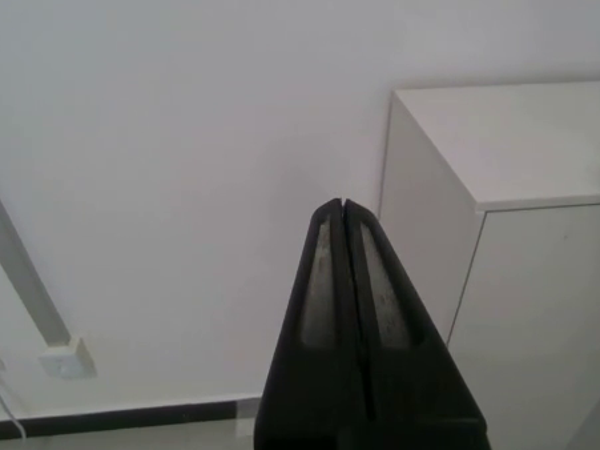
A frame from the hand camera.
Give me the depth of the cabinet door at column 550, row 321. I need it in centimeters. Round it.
~40 cm
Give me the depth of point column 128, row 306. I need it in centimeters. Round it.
~68 cm
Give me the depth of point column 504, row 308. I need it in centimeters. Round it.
~37 cm
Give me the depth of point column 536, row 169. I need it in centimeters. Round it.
~34 cm
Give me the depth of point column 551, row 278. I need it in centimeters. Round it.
~36 cm
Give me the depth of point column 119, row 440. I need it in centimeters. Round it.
~85 cm
